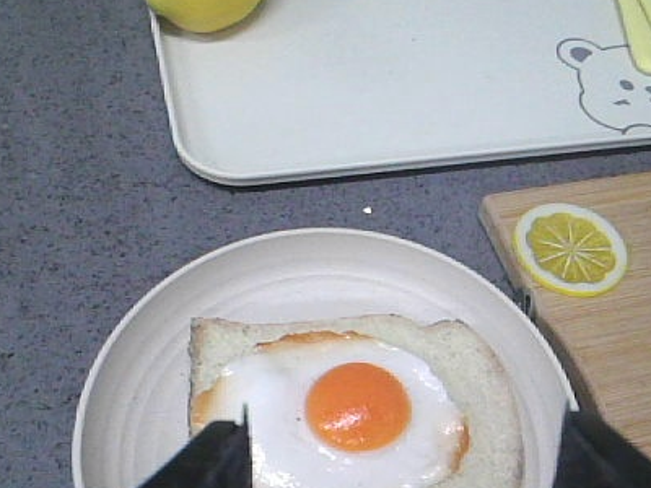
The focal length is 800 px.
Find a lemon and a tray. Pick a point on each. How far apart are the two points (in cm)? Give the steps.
Lemon: pixel (570, 248), depth ≈ 39.6 cm
Tray: pixel (410, 47), depth ≈ 50.6 cm
Gap in the image plane ≈ 15.3 cm
Depth gap = 50.6 - 39.6 = 11.0 cm
Distance = sqrt(gap in the image plane^2 + depth gap^2) = sqrt(15.3^2 + 11.0^2) = 18.8 cm
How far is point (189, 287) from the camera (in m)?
0.35
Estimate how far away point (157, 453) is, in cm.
31.8
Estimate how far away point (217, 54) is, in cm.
47.3
